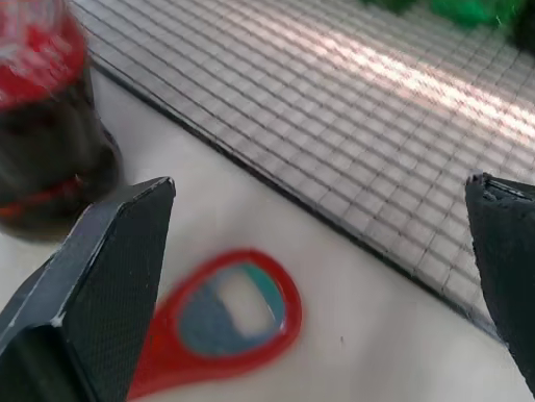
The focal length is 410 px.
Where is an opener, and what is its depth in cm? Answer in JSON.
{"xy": [223, 316], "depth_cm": 15.7}
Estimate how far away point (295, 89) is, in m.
0.256
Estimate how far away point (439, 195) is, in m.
0.212
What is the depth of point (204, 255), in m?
0.174
